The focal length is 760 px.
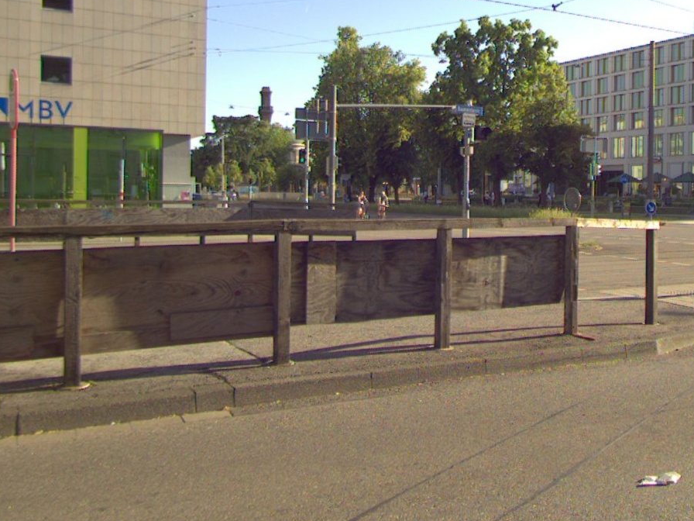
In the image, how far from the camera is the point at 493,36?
6367cm

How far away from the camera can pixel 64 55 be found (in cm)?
3955

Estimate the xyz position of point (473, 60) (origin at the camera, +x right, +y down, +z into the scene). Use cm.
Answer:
(1069, -1625, 6256)

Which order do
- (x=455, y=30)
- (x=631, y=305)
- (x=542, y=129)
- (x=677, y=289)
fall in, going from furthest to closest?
(x=455, y=30), (x=542, y=129), (x=677, y=289), (x=631, y=305)

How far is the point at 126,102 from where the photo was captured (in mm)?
38302

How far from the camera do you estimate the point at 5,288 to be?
17.2 feet

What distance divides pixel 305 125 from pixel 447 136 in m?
35.8

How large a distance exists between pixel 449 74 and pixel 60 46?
118 ft

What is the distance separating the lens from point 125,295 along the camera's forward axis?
550 centimetres

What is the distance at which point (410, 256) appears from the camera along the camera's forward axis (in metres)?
6.36

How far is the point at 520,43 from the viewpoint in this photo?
65414 millimetres

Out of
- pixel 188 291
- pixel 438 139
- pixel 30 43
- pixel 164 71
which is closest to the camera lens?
pixel 188 291

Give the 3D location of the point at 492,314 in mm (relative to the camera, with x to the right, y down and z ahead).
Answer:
(1575, 554, 8158)

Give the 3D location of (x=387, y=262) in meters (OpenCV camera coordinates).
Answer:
(0.34, 0.01, 6.31)

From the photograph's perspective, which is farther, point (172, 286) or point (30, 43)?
point (30, 43)

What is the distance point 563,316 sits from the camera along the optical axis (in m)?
7.05

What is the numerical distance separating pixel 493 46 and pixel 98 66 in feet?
126

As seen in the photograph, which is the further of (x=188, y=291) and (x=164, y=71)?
(x=164, y=71)

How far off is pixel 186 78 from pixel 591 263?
29.3 meters

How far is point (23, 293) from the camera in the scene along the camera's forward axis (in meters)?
5.26

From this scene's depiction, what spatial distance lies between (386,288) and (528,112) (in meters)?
53.1

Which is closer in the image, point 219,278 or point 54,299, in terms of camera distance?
point 54,299

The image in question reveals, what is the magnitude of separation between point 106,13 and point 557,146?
3355 centimetres
